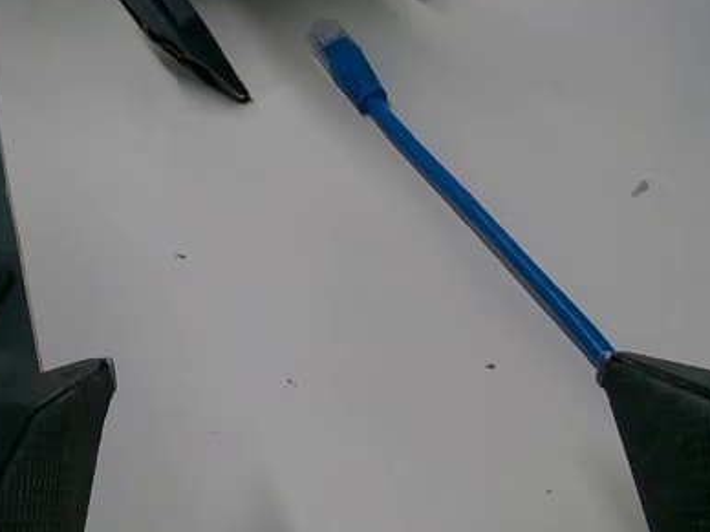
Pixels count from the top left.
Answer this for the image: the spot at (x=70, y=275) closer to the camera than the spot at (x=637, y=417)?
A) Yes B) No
B
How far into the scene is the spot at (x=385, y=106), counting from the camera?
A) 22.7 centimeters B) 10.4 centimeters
A
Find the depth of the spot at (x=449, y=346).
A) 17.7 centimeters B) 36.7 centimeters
A
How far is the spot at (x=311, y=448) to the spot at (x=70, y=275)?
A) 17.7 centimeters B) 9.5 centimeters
B
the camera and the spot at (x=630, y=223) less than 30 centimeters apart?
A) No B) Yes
B
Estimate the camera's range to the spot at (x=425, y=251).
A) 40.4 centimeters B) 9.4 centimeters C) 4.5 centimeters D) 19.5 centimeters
D
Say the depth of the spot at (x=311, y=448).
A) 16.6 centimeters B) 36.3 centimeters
A
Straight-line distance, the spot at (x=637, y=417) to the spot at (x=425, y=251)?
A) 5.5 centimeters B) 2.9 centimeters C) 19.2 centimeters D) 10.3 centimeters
D
